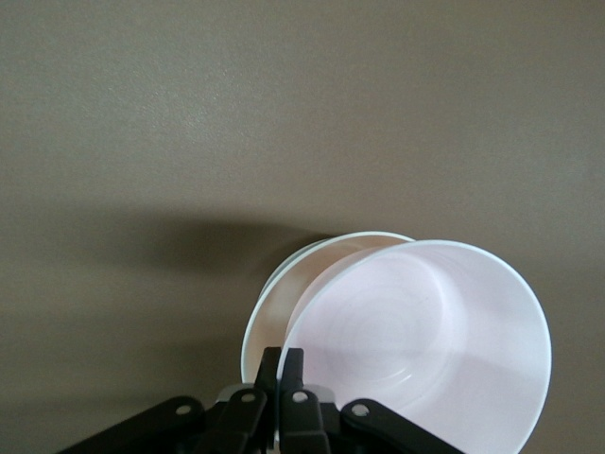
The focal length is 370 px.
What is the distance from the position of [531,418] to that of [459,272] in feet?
0.219

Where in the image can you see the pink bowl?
(425, 331)

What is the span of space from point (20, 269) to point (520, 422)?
0.244m

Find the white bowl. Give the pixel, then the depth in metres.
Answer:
(272,308), 0.209 metres

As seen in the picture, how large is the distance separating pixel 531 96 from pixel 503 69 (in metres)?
0.027

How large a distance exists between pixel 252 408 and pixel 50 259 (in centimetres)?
13.9

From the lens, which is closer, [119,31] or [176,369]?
[119,31]

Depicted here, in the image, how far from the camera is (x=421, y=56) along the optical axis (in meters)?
0.206

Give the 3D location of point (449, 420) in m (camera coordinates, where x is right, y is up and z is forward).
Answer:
(0.069, -0.091, 0.174)

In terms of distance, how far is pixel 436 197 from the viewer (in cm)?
22.5

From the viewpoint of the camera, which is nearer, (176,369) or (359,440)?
(359,440)

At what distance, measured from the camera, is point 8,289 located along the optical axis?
0.594 ft

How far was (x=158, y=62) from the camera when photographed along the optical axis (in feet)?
0.585

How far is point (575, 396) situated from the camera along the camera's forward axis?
28.6 centimetres

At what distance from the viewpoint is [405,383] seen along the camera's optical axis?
191mm

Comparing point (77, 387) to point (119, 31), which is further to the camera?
point (77, 387)

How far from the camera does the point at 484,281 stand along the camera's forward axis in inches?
6.35

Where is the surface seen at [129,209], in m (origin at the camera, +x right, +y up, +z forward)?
(-0.091, 0.011, 0.187)

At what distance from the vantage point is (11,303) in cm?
18.3
